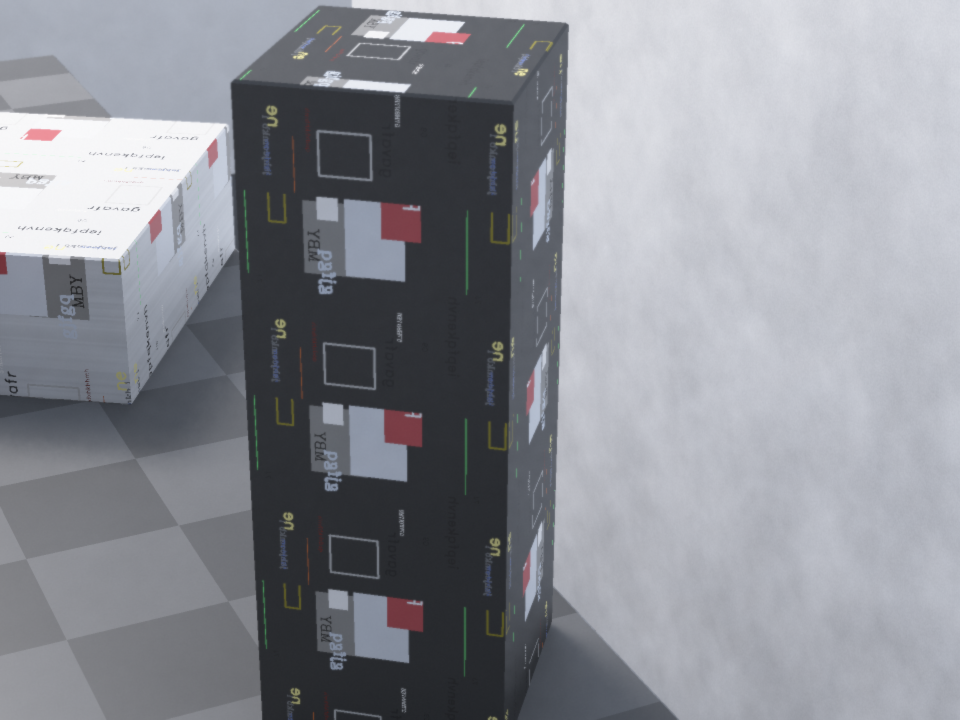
Input: Which is closer: the point at <87, 219>, the box at pixel <402, 358>?
Output: box at pixel <402, 358>
Input: Quick one: depth of the point at <510, 632>? Measure in inches. Leave out the unit.
Output: 21.4
Input: How far is the point at <110, 343> from me, looking through this camera? Measure in inches. Leave out the unit.
Output: 29.3
Input: What's the distance to the point at <704, 298> from the camera position? Measure in inches. Leave out the unit.
Output: 36.1
